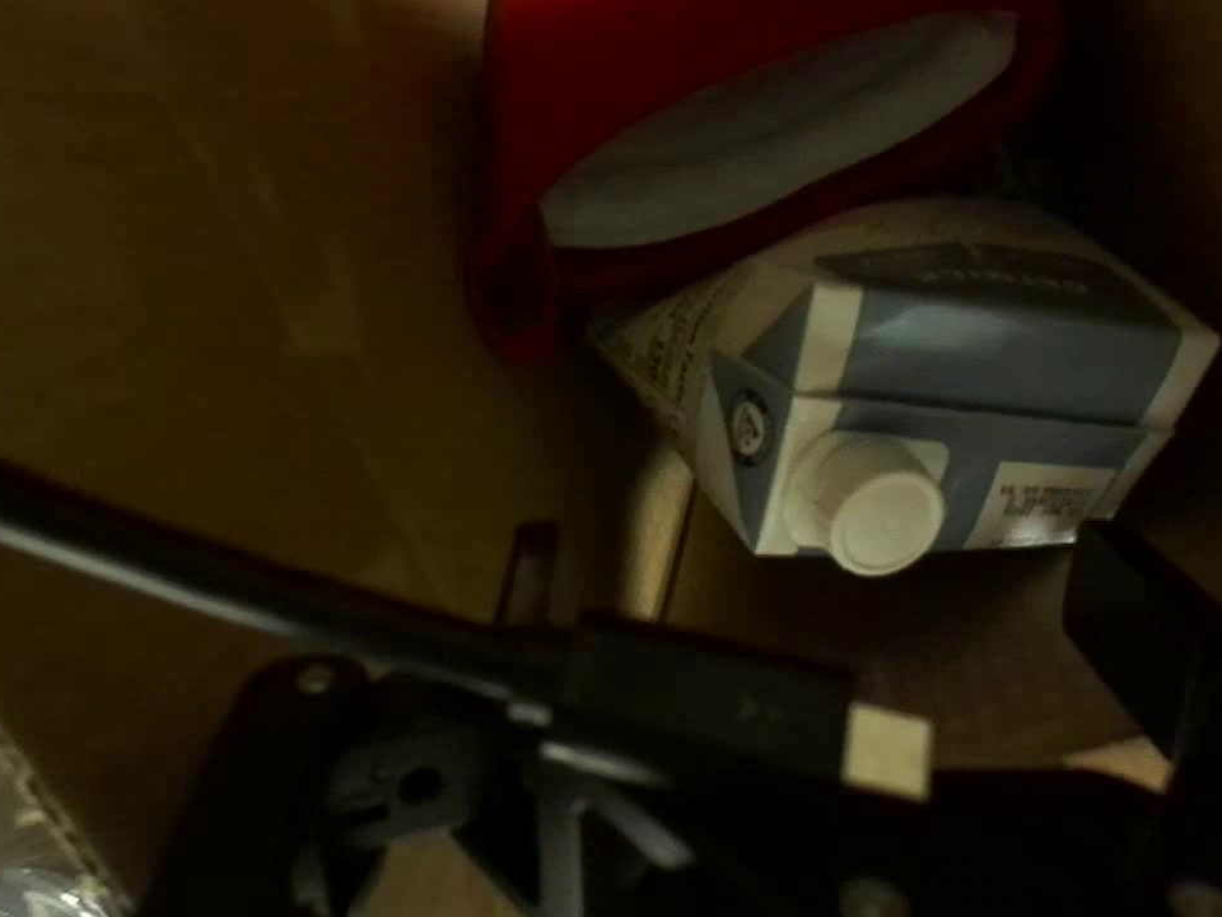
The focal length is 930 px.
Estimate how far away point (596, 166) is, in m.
0.259
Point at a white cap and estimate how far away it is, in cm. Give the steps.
Pixel: (864, 507)
Opposite edges: (797, 460), (934, 539)
Size in the image = √((934 − 797)² + (539 − 460)²) = 158 px
Physical size ≈ 3.2 cm
Depth = focal length × physical size ÷ size in the image = 930 × 3.2 ÷ 158 = 18.8 cm
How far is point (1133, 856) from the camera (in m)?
0.076
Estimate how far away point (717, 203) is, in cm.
25.8
